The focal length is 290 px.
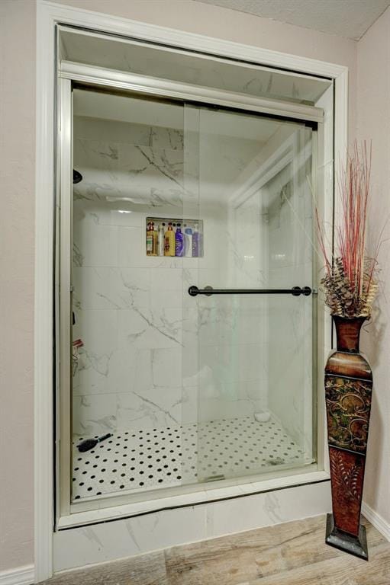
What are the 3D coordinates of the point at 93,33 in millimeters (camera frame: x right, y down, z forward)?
(-395, -1009, 1120)

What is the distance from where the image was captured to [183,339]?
1456mm

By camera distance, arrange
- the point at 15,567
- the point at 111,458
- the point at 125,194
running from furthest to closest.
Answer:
the point at 125,194 → the point at 111,458 → the point at 15,567

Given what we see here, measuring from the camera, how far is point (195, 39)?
1199mm

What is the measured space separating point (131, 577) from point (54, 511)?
370 mm

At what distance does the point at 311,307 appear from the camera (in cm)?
149

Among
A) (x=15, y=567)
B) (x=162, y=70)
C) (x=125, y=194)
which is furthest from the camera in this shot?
(x=125, y=194)

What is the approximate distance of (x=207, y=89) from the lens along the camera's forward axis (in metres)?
1.28

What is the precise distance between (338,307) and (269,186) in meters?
0.75

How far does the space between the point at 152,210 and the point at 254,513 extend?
5.98 ft

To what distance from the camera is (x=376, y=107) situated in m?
1.30

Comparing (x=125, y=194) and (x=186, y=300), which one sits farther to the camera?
(x=125, y=194)

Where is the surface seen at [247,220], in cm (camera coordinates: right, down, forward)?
(28, -38, 150)

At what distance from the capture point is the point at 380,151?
50.5 inches

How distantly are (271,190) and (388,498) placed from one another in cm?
152

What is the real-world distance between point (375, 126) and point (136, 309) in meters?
1.68

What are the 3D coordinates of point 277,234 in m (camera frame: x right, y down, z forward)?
(0.43, -0.30, 1.52)

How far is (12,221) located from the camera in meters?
1.04

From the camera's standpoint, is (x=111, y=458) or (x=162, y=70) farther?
(x=111, y=458)

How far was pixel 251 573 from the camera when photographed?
1.06 meters

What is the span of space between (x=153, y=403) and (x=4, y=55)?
198 centimetres

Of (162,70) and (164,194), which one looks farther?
(164,194)

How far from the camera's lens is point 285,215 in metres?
1.53
